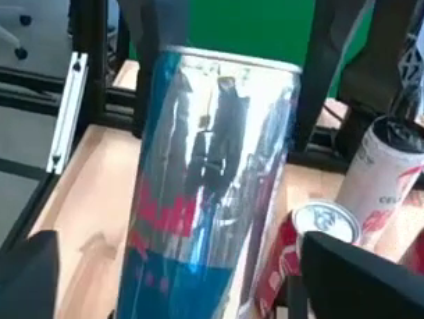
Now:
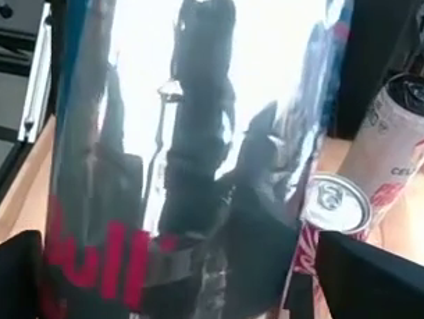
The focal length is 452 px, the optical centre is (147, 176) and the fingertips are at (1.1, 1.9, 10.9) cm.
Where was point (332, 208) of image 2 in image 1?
[326, 229]
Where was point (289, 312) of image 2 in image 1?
[287, 311]
